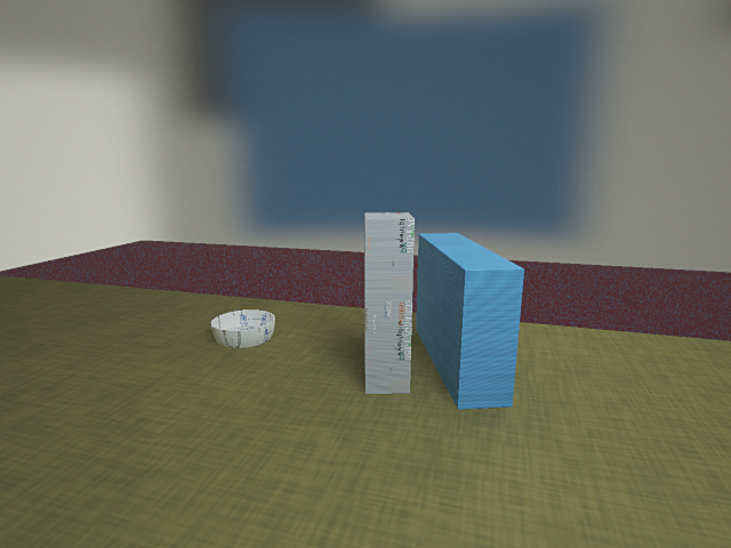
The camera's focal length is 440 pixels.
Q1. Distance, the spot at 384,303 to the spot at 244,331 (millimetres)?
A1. 235 mm

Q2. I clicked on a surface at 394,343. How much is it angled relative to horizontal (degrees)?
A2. 90°

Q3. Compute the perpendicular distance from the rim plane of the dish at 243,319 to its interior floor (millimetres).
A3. 24 mm

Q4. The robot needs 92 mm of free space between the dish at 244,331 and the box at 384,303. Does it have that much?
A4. yes

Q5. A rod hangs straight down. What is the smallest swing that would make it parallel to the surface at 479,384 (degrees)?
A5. 0°

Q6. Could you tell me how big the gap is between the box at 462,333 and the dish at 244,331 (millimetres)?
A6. 211 mm

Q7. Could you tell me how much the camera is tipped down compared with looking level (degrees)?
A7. 14°

